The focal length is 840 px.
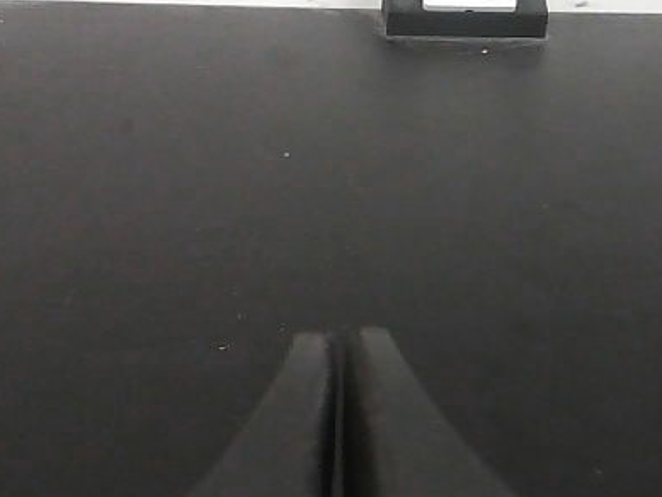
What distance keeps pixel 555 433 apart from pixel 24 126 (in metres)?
0.40

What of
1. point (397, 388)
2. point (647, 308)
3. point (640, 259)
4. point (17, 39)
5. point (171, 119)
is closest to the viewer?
point (397, 388)

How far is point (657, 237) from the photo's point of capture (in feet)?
1.50

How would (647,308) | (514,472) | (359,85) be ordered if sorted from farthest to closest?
1. (359,85)
2. (647,308)
3. (514,472)

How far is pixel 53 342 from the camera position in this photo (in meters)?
0.37

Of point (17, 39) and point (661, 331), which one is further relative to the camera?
point (17, 39)

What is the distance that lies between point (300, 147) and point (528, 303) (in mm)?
205

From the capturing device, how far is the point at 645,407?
0.34m

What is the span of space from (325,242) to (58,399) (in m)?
0.16

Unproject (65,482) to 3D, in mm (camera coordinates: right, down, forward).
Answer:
(-93, 82, 305)

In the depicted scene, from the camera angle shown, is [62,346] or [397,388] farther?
[62,346]

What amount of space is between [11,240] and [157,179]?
0.10m

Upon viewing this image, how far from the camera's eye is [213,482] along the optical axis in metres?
0.08

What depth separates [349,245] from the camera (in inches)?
17.37

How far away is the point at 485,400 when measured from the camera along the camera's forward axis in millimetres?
345

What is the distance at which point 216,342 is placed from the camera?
1.217 ft

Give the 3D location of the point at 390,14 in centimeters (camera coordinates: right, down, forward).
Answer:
(5.4, -21.3, 74.4)

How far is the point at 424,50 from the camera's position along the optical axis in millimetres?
719

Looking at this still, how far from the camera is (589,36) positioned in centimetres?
76.6

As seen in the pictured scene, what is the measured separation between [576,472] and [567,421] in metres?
0.03

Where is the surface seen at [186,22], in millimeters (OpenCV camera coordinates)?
(-135, -210, 767)

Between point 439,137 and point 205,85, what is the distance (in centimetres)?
19.1

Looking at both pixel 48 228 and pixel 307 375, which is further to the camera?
pixel 48 228
